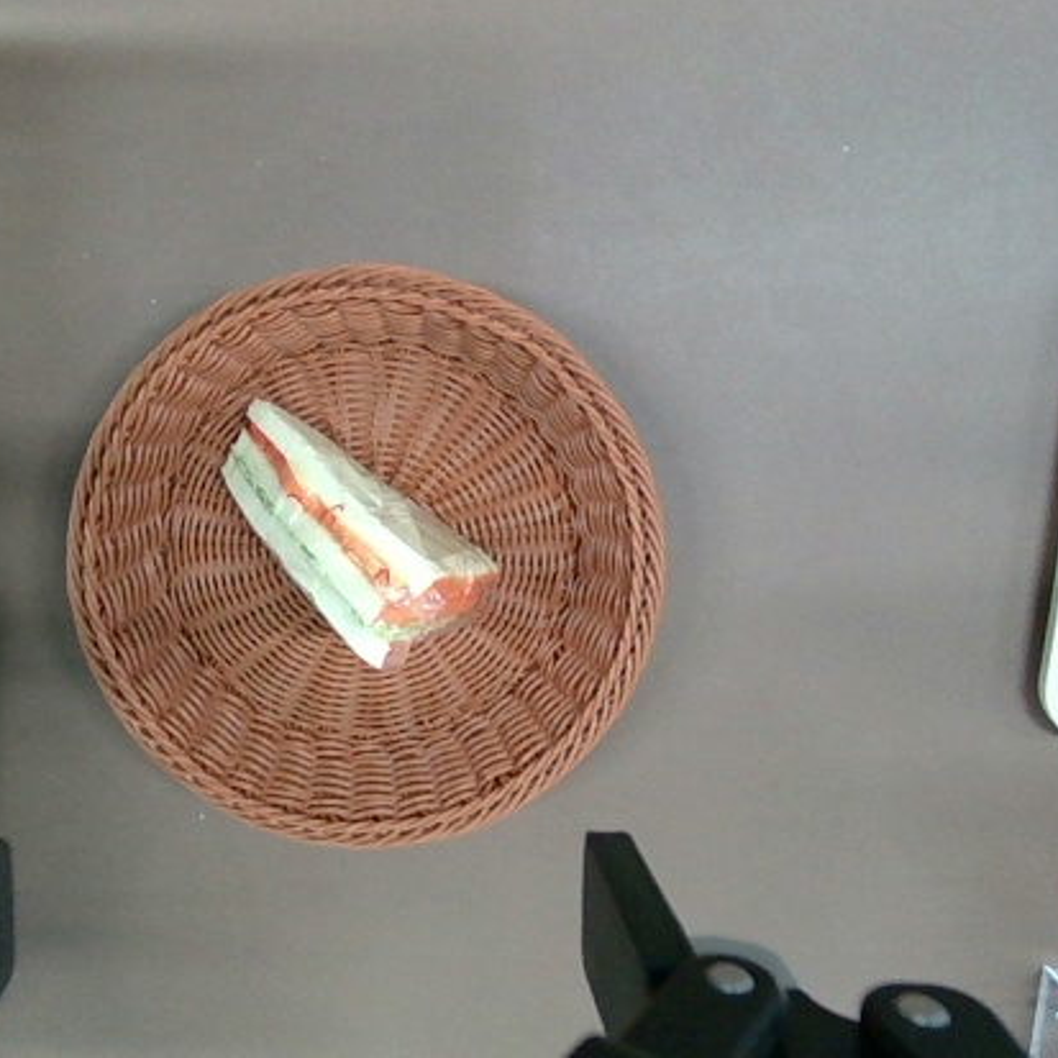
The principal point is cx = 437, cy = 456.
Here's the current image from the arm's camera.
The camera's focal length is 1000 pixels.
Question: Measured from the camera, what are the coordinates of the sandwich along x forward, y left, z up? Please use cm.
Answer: [45.1, 3.7, -3.5]

